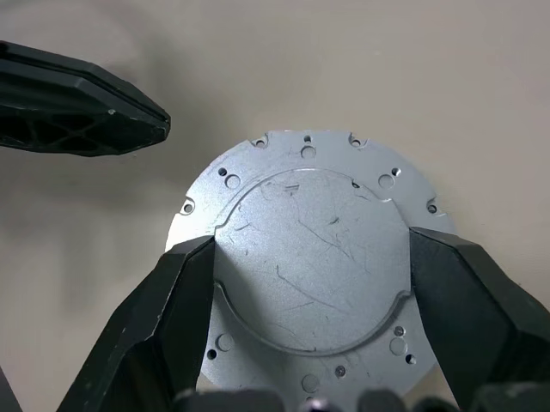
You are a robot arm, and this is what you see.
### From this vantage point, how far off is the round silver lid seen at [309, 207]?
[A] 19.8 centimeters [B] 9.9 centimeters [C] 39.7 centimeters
B

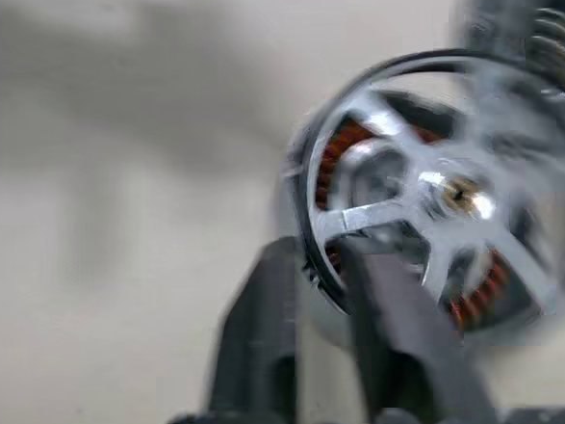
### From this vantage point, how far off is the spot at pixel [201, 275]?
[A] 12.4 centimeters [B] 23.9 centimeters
A

